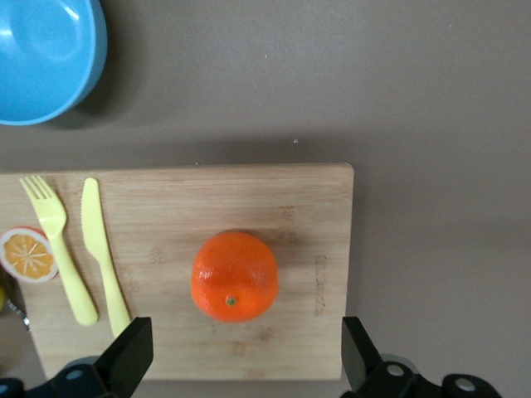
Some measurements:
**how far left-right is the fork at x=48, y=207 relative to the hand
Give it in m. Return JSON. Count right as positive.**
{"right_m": -0.186}

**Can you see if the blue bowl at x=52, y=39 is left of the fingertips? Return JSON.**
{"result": true}

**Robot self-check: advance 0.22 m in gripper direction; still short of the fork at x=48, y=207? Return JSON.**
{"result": false}

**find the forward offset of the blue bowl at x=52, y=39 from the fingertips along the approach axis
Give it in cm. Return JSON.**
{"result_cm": 10.3}

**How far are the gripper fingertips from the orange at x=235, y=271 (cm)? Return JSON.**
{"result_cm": 8.4}

